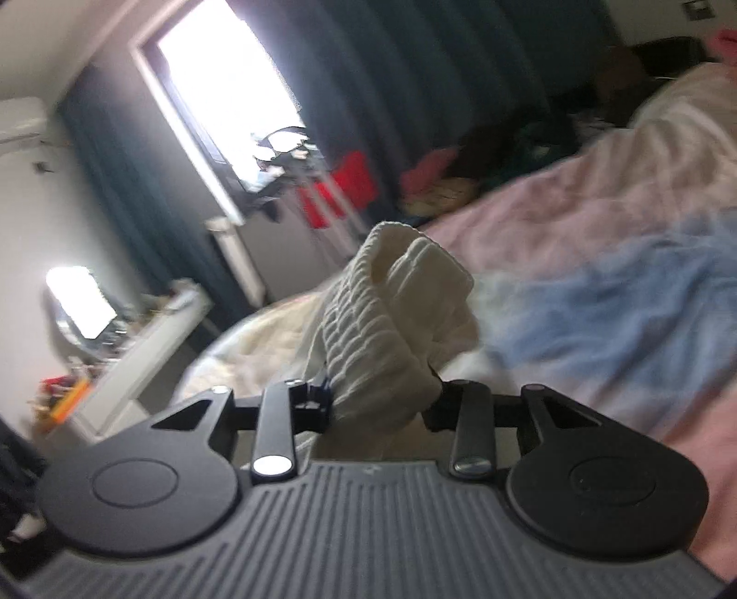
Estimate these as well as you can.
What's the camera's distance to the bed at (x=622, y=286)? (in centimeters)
Around 26.0 cm

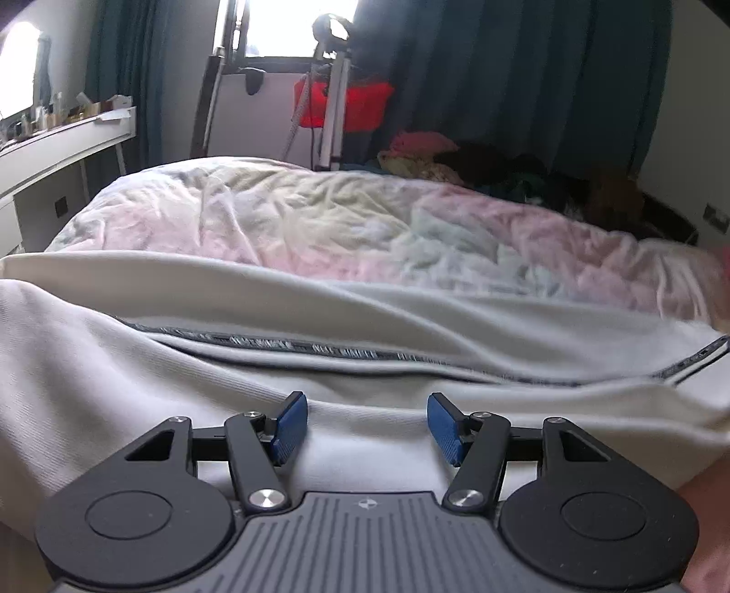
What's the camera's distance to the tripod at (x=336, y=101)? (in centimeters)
Around 91.8 cm

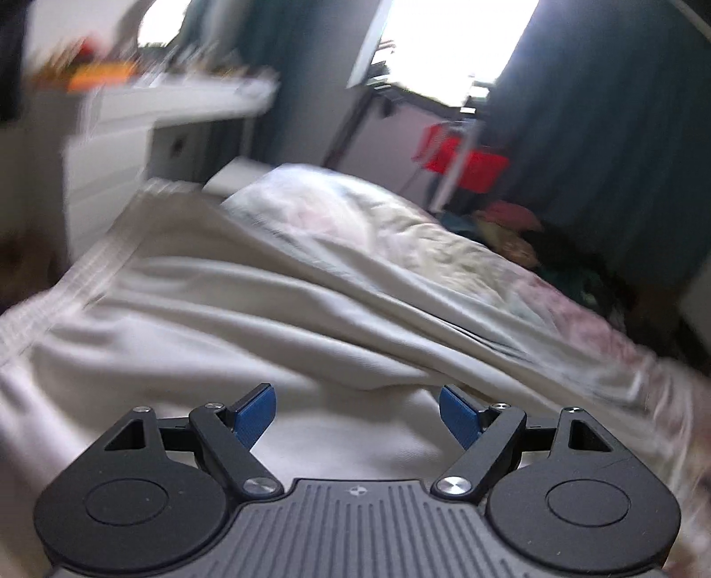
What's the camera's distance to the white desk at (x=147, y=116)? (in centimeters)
Around 76.9 cm

